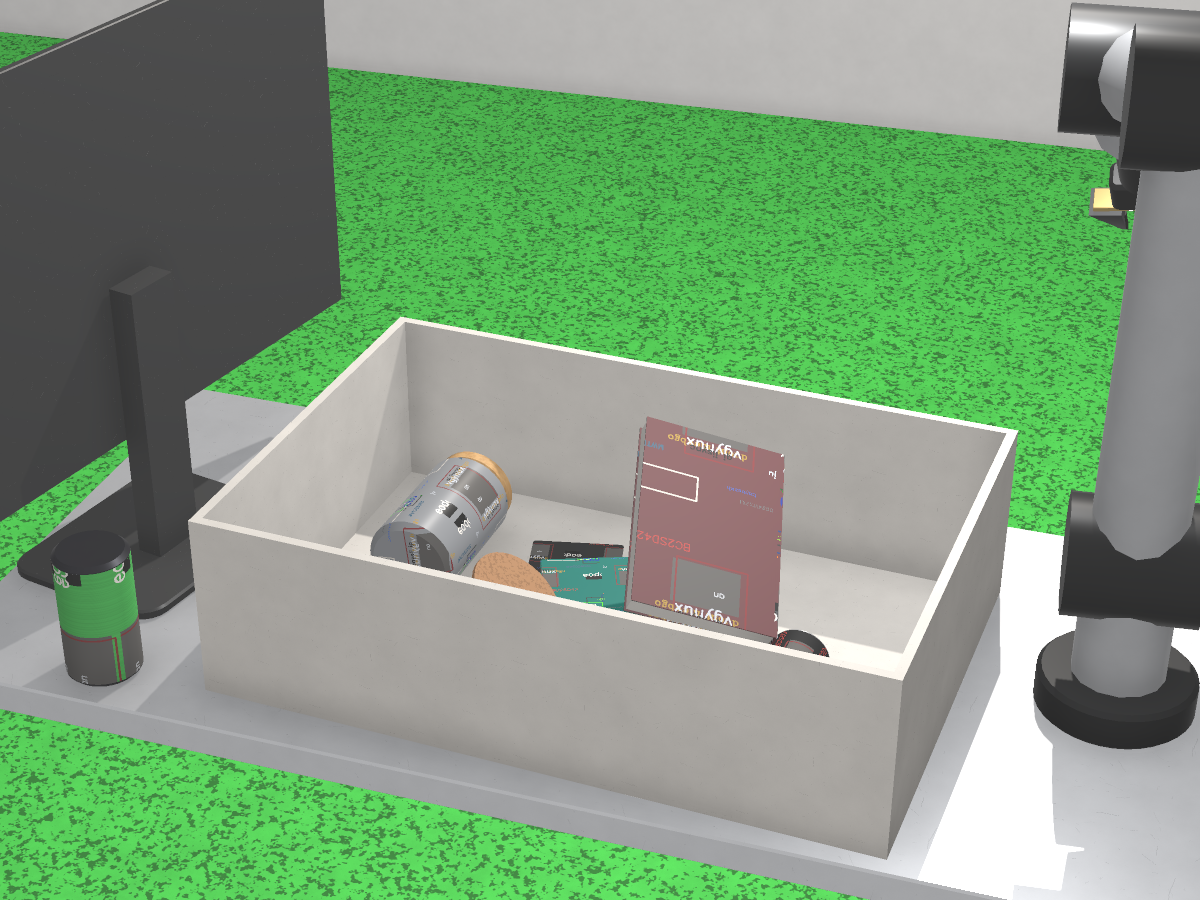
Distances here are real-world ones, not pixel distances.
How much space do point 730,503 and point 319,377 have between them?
2348mm

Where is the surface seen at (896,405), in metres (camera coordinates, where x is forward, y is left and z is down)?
(4.108, -0.544, -0.082)

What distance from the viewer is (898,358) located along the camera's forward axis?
4.269 m

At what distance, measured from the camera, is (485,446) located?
2178 mm

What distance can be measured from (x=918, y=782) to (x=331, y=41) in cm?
409.2

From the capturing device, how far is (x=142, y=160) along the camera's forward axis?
1.950 m

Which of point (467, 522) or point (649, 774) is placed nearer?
point (649, 774)

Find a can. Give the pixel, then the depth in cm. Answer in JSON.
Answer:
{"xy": [97, 607], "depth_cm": 187.3}

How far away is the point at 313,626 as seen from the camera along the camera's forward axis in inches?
72.19

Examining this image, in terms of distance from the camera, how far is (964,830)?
1758 mm

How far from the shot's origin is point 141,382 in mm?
1985

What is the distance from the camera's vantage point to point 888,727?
1.667 m

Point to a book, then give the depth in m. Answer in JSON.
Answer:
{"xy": [706, 532], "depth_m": 1.914}

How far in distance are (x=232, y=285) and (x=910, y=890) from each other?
862 mm

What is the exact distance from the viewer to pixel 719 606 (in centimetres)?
187.6

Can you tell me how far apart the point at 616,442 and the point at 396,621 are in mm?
395

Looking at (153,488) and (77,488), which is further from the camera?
(77,488)

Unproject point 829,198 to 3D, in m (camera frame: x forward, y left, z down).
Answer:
(4.921, -0.505, -0.553)

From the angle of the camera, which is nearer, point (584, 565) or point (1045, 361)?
point (584, 565)
